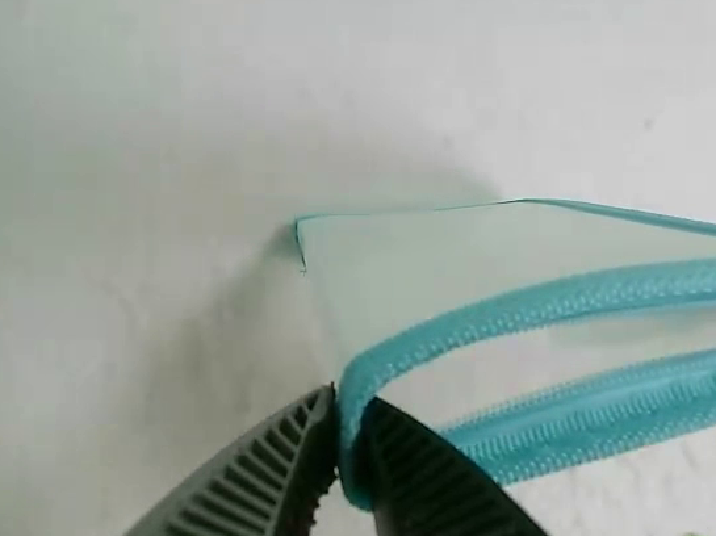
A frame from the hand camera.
Prompt: Along the viewing direction, how far away is pixel (268, 120)? Tell me briefly.
Response: I'd estimate 321mm.

Prompt: Compute the depth of pixel (301, 354) in camera coordinates. Tell me briefly.
Response: About 302mm.

Prompt: Find the distance between pixel (346, 133) and the camera. Tell me briefly.
Response: Looks like 325mm.

Prompt: the depth at pixel (159, 162)? Tell me briefly.
Response: I'd estimate 311mm.

Prompt: Report the depth value at pixel (633, 488). Tell me briefly.
Response: Its depth is about 312mm.

Prompt: Pixel (346, 133) to pixel (708, 535), how far? Tell me briefly.
Response: The distance is about 292mm.

Prompt: what is distance between pixel (451, 174) and pixel (633, 488)
Tell me briefly.
Response: It's about 194mm.

